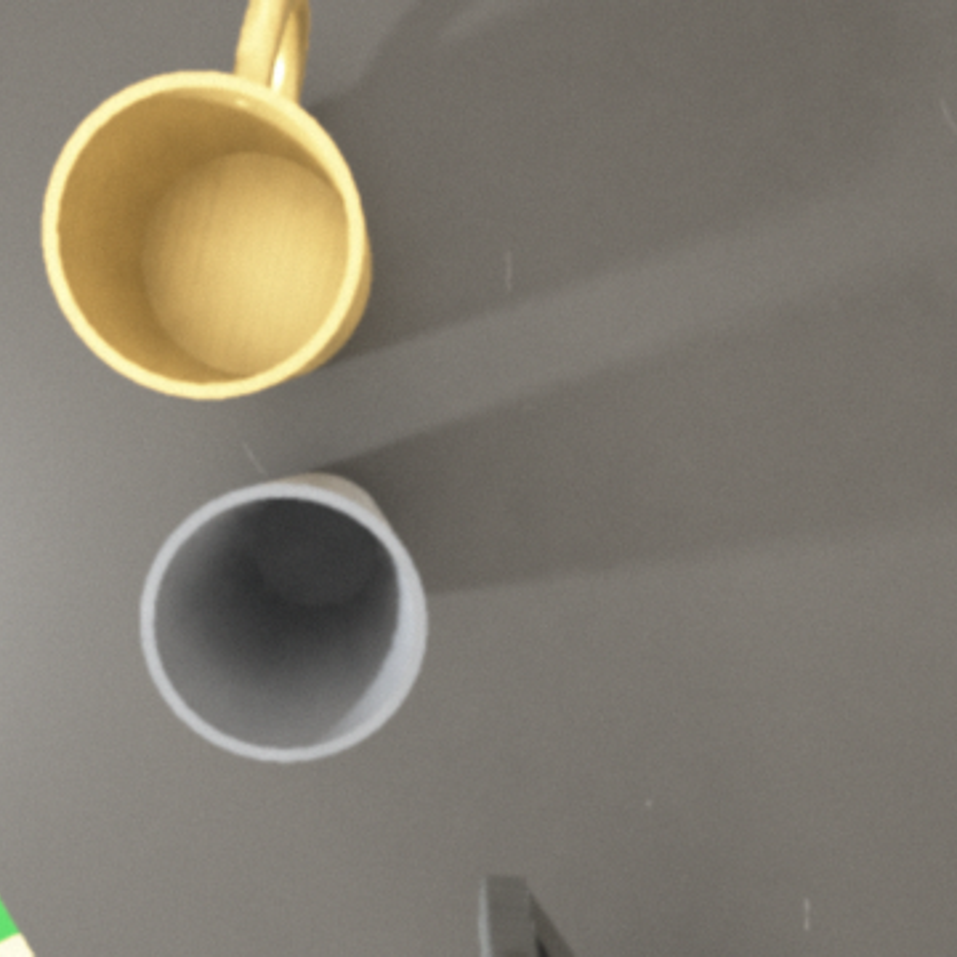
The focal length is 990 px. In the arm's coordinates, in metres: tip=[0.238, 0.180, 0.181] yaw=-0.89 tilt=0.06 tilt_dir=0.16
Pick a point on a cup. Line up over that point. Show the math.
Cup: pixel (285, 620)
Spot straight below the gripper: (321, 566)
Gap right in the picture ≈ -0.010 m
Gap up in the picture ≈ -0.014 m
Picture right, in the arm's axes = (cos(yaw), sin(yaw)) = (cos(-0.89), sin(-0.89)) = (0.629, -0.777)
Picture up, in the arm's axes = (-sin(yaw), cos(yaw)) = (0.777, 0.629)
Move = gap right * picture right + gap up * picture up = -0.010 * (0.629, -0.777) + (-0.014) * (0.777, 0.629) = (-0.017, -0.001) m
New position = tip + move = (0.238, 0.180) + (-0.017, -0.001) = (0.221, 0.179) m
Length of the move = sqrt((-0.017)^2 + (-0.001)^2) = 0.017 m
Lined up to begin with (within 0.02 m)? 0.017 < 0.02, so yes
